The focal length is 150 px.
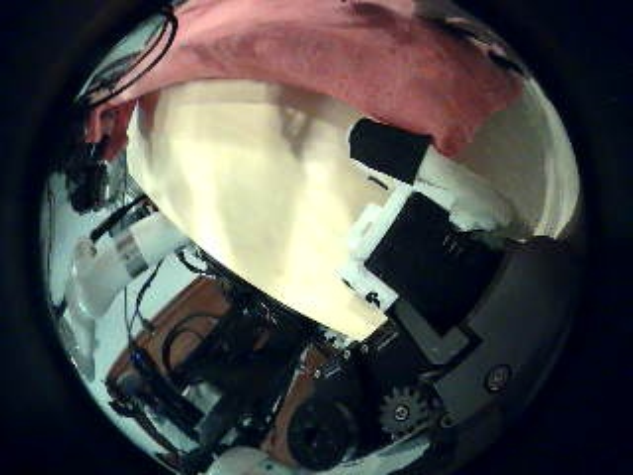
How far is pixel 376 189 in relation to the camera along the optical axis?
6.7cm

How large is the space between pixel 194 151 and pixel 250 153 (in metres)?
0.074

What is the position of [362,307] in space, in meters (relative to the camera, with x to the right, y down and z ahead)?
(0.042, 0.061, 0.111)

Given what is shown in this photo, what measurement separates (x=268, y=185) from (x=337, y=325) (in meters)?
0.146

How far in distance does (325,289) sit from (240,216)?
92 millimetres

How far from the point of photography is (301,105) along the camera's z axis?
0.197 ft

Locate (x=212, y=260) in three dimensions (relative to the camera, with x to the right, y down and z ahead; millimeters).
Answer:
(-232, 63, 307)

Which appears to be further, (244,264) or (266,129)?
(244,264)

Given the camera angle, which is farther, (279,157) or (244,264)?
(244,264)

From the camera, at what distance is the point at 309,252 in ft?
0.341

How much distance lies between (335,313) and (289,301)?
0.050 meters

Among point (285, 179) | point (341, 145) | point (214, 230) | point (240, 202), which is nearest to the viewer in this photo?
point (341, 145)

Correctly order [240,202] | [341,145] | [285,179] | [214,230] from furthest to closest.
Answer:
[214,230]
[240,202]
[285,179]
[341,145]

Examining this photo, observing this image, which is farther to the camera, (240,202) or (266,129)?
(240,202)

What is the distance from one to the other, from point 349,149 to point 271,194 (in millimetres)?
55

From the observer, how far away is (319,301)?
129 mm

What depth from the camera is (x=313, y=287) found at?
12.2cm

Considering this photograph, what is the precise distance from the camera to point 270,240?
0.114 meters

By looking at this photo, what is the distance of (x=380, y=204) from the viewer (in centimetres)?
7.0

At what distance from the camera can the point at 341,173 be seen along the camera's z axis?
0.230 ft

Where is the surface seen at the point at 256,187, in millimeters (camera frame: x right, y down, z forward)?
(-37, -31, 95)

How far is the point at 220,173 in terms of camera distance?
4.01 inches

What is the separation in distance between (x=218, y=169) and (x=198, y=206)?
66 millimetres
